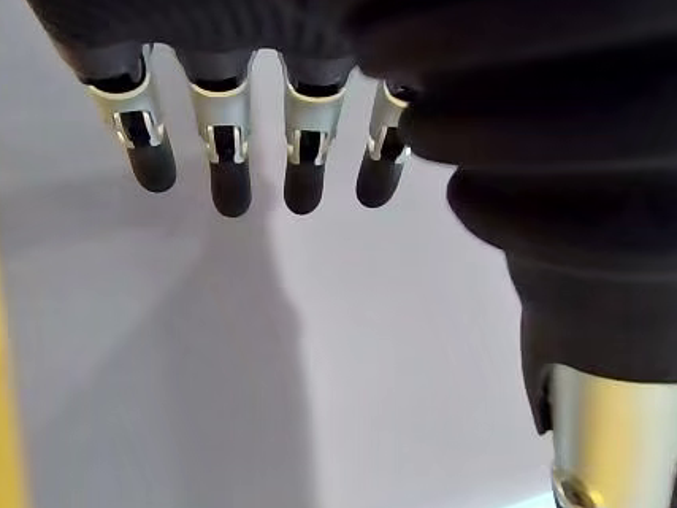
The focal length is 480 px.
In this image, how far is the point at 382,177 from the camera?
215 mm

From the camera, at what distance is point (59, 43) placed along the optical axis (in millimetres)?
72

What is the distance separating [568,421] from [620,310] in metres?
0.05

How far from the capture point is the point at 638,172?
0.238 feet

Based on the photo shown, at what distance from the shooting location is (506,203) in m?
0.09

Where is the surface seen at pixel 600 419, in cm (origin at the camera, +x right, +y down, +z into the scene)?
(6.0, 3.8, 11.0)

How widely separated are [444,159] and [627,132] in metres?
0.03

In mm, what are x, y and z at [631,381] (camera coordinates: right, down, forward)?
(62, 27, 102)

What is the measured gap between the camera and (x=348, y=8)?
66 millimetres

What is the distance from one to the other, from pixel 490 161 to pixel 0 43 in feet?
0.88

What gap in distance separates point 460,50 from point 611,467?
0.10 metres

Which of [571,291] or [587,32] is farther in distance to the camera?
[571,291]

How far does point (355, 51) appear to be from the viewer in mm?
62

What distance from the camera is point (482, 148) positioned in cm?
6.8

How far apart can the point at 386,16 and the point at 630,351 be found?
0.245 ft

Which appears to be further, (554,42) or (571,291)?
(571,291)

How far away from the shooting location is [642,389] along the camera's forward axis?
0.10 meters

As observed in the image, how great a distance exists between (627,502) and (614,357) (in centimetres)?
3.5

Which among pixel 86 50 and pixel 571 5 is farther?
pixel 86 50

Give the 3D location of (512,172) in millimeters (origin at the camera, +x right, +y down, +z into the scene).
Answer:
(27, -13, 76)

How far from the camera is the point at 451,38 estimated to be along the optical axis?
0.206 feet
